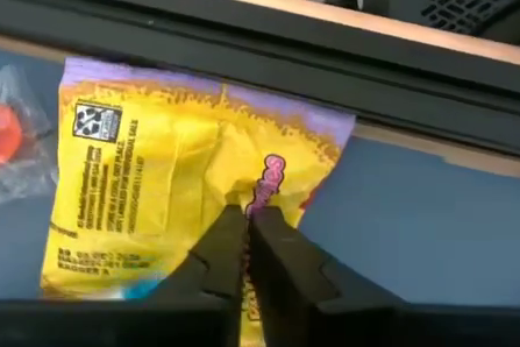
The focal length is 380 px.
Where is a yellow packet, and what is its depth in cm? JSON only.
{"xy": [183, 146], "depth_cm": 9.9}
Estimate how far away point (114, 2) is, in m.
0.092
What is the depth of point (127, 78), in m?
0.098
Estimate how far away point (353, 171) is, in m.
0.102
